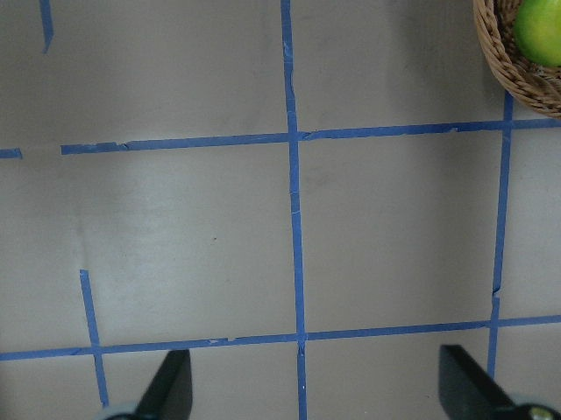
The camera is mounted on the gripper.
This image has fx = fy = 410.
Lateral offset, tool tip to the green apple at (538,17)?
Approximately 21.3 cm to the right.
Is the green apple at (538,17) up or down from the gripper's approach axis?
Move up.
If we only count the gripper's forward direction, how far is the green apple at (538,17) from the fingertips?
About 22.0 cm along the axis.
